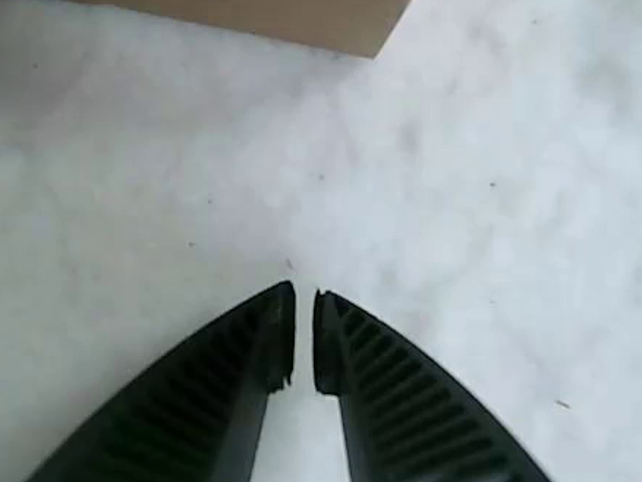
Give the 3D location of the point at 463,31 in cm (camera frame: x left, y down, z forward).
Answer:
(-3.1, -4.5, 14.2)

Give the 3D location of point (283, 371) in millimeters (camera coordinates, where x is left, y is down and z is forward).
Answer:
(7, 24, 123)

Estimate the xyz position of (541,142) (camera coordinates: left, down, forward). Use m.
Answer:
(-0.047, -0.021, 0.141)

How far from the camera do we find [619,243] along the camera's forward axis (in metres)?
0.14

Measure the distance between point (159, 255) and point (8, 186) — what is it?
0.03m

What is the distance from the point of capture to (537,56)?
0.14 m

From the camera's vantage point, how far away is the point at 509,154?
0.460 ft

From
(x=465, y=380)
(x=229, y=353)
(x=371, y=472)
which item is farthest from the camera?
(x=465, y=380)

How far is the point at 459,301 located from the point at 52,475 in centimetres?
8.2

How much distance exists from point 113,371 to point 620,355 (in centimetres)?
10.4

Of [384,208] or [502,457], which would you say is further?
[384,208]

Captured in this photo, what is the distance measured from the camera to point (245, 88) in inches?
5.48

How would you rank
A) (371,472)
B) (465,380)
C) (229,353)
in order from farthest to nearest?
(465,380)
(229,353)
(371,472)

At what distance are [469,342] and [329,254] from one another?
0.03 meters

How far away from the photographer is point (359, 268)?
13.6 cm

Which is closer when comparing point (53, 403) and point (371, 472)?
point (371, 472)

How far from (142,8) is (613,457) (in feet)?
0.43

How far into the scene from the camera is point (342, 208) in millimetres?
137

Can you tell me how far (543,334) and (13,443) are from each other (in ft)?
0.35

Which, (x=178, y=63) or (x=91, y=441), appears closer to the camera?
(x=91, y=441)

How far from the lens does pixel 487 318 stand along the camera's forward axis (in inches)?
5.38

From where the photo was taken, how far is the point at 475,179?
139 mm

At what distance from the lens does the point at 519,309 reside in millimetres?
137
